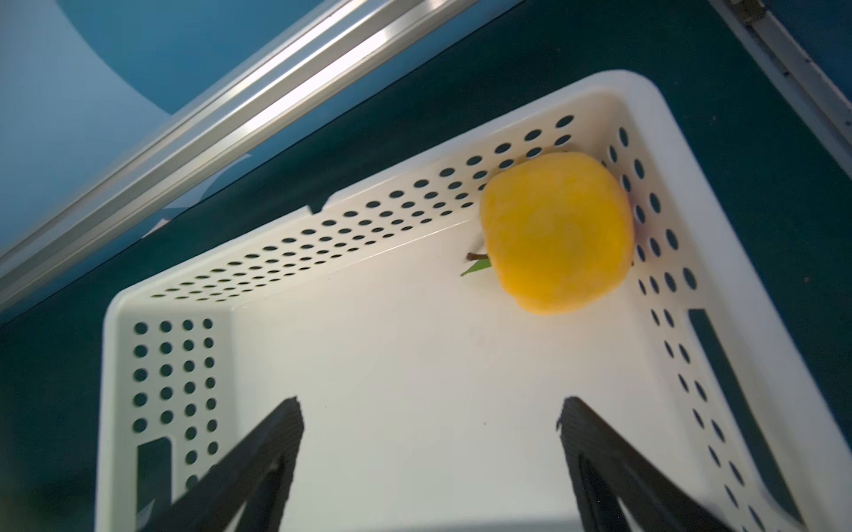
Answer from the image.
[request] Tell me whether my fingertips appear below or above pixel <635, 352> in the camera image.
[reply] below
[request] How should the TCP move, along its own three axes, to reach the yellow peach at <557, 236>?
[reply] right: 57 millimeters, then up: 34 millimeters, then forward: 59 millimeters
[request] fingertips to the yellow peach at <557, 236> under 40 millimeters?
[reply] no
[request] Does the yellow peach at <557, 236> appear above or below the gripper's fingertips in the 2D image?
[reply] above
